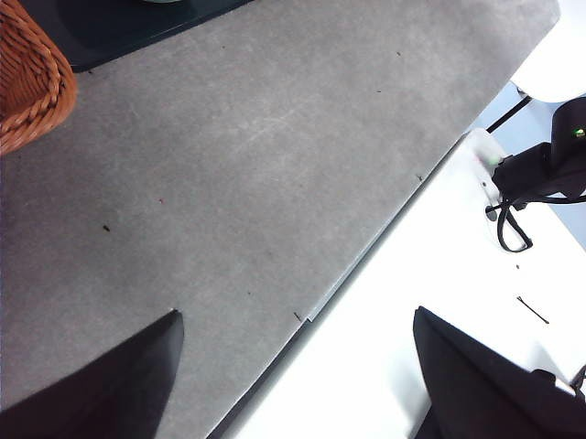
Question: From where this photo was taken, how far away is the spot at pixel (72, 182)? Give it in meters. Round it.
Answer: 0.29

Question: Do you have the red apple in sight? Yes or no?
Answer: no

